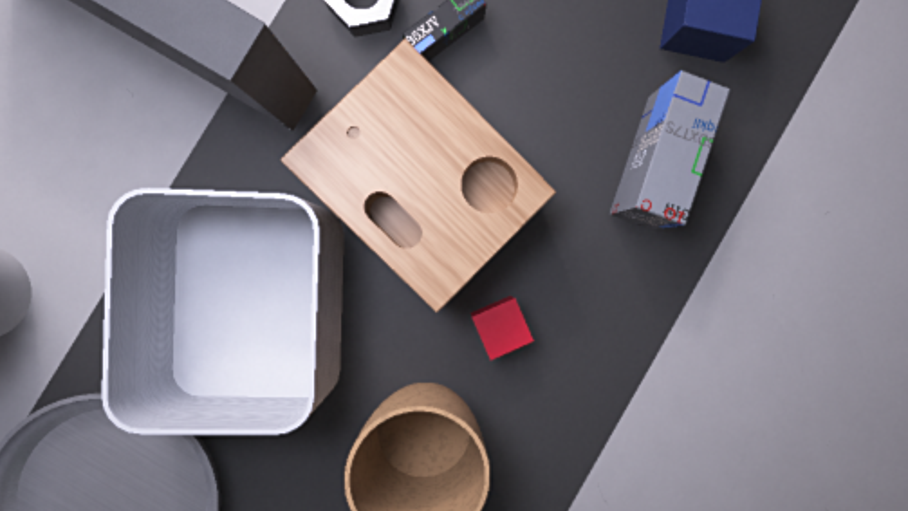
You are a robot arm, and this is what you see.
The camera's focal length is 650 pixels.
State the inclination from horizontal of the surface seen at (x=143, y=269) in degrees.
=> 90
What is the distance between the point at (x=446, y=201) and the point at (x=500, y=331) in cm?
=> 8.8
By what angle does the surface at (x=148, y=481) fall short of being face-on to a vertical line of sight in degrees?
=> 0
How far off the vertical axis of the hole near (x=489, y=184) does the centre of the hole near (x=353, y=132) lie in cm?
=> 7.5
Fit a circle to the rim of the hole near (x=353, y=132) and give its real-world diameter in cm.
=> 0.7
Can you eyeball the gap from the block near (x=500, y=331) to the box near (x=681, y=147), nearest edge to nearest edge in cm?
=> 8.1
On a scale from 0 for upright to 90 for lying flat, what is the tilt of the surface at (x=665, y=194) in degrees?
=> 90
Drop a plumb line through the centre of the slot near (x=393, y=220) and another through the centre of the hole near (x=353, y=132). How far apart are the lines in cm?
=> 4.9
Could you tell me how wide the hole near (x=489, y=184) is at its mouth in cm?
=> 3.0
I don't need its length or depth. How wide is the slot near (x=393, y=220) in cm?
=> 1.6
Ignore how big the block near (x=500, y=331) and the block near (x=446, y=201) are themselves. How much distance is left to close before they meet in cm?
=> 1.8
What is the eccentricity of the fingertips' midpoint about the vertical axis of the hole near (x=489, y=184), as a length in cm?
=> 10.0
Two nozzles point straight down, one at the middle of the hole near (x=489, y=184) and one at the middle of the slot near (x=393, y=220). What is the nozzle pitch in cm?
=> 5.3
